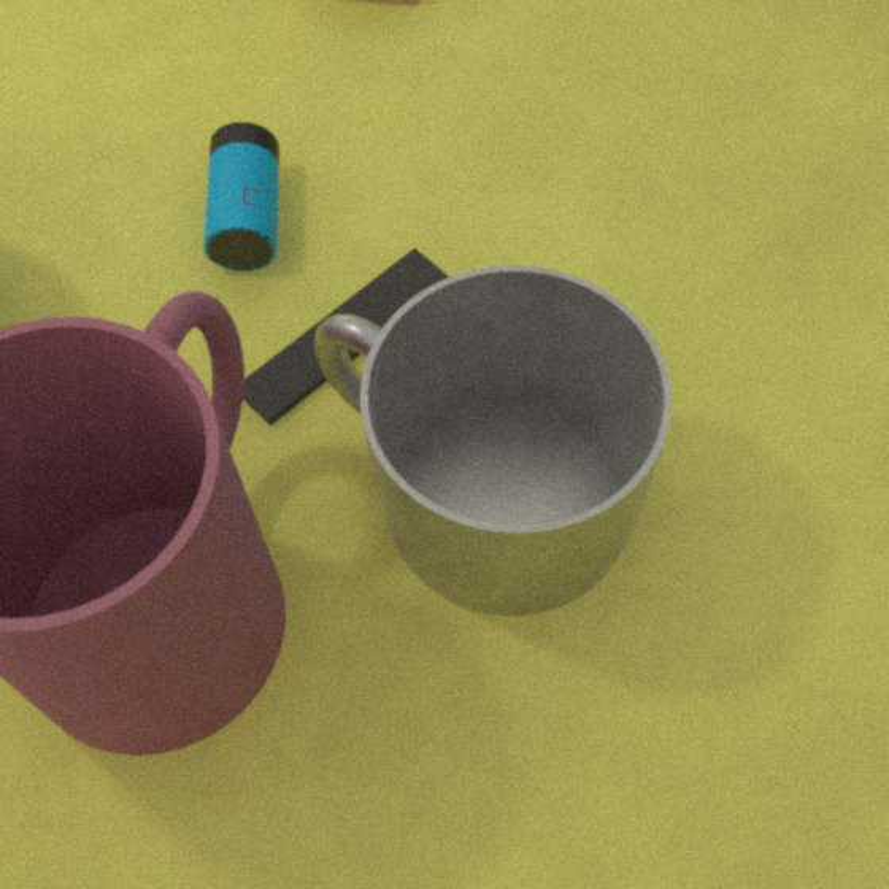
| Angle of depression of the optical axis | 62° |
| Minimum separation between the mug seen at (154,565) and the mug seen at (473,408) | 22 millimetres |
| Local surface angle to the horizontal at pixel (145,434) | 90° |
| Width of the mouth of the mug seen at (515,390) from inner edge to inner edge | 82 millimetres |
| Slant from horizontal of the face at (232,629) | 90° |
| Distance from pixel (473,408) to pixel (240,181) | 119 millimetres |
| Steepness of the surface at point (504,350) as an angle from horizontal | 87° |
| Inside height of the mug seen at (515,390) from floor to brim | 68 millimetres |
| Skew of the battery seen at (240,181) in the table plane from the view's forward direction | 0° |
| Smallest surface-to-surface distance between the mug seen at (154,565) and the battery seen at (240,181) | 68 millimetres |
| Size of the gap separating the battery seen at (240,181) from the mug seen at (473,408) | 64 millimetres |
